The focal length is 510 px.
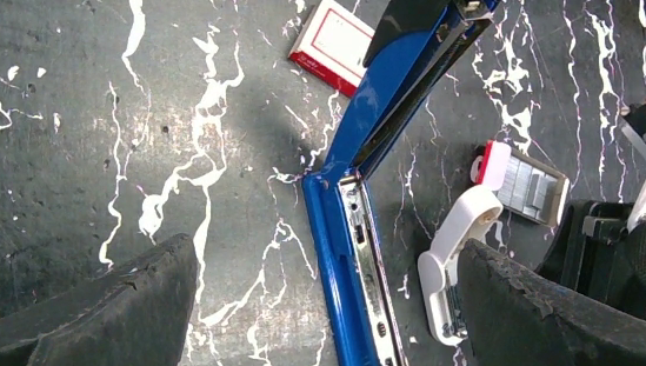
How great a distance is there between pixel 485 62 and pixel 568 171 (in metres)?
0.110

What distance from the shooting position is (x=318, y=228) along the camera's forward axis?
29.3cm

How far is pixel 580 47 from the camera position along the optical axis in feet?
1.298

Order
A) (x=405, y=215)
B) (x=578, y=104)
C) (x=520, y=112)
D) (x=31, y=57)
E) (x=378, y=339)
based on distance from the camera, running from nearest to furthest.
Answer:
(x=31, y=57), (x=378, y=339), (x=405, y=215), (x=520, y=112), (x=578, y=104)

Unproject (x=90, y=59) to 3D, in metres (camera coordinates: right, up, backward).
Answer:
(-0.116, 0.061, -0.255)

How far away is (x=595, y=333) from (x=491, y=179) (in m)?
0.271

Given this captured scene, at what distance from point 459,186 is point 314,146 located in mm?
109

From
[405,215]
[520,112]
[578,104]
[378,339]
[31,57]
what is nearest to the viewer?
[31,57]

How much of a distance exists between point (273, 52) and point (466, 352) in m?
0.233

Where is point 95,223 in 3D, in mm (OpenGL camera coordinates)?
(-112, -20, -253)

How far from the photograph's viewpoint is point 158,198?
0.871 ft

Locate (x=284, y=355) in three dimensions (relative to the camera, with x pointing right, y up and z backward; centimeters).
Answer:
(-2.2, -9.9, -29.0)

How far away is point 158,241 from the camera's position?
10.42 inches

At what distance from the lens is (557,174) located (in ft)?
1.202

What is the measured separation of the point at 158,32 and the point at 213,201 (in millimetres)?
93

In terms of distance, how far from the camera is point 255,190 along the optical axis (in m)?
0.287

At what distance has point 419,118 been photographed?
0.332m

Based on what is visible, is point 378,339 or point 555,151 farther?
point 555,151

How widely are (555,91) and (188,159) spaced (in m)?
0.278

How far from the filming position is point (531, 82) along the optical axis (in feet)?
1.225

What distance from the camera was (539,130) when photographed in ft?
1.230

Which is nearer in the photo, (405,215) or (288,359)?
(288,359)

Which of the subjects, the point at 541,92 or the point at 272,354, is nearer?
the point at 272,354
